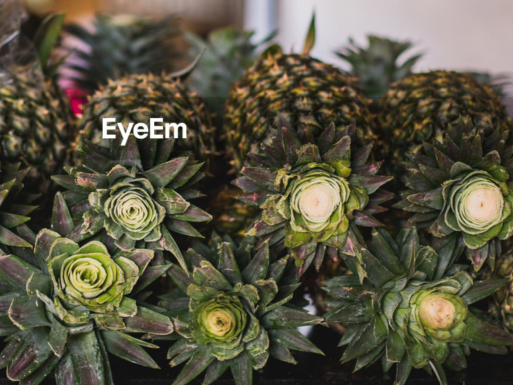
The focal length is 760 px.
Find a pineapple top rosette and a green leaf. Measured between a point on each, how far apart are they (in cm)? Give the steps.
Pineapple top rosette: pixel (314, 192), depth ~ 59.8 cm
Green leaf: pixel (88, 362), depth ~ 61.2 cm
Difference in the image plane ~ 22.7 cm
Depth difference = 61.2 - 59.8 = 1.4 cm
Total distance = sqrt(difference in the image plane**2 + depth difference**2) = sqrt(22.7**2 + 1.4**2) = 22.7 cm
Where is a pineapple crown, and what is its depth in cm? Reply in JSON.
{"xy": [412, 307], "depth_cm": 62.1}
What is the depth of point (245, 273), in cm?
63.3
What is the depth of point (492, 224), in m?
0.613
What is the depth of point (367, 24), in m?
1.546
